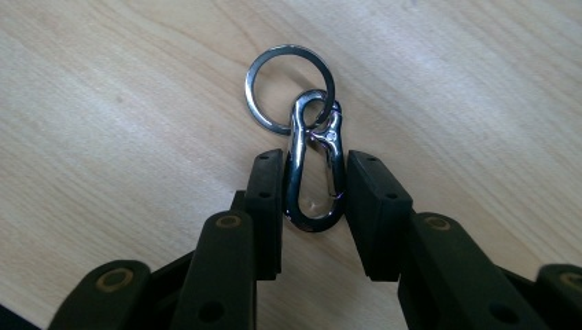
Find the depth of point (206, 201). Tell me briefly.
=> Estimated at 0.111 m.
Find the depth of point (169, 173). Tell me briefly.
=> Estimated at 0.109 m.
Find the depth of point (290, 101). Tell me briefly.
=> Estimated at 0.104 m.
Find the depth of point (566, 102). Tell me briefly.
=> Estimated at 0.105 m.
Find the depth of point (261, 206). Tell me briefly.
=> Estimated at 0.073 m.
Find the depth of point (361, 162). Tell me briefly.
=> Estimated at 0.085 m.
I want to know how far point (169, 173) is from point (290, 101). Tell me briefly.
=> About 0.051 m.
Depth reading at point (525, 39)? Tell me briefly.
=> About 0.103 m.
